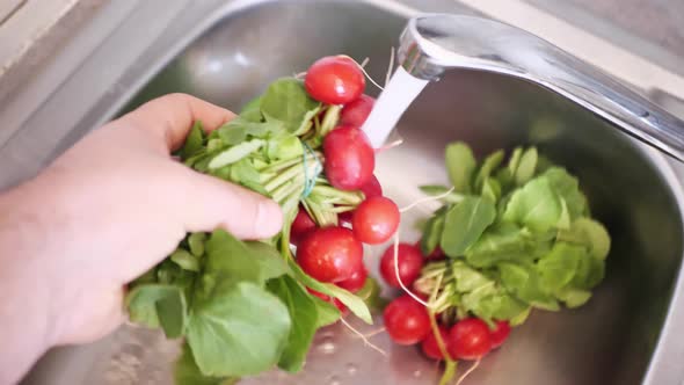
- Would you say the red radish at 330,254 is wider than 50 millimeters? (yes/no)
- No
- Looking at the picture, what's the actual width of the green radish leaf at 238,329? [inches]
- ~1.6 inches
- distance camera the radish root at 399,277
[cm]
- ~49.9 centimeters
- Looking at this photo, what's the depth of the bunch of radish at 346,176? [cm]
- ~41.4 centimeters
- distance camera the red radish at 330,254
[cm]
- ~43.2 centimeters
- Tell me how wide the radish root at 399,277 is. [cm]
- ~0.2 centimeters
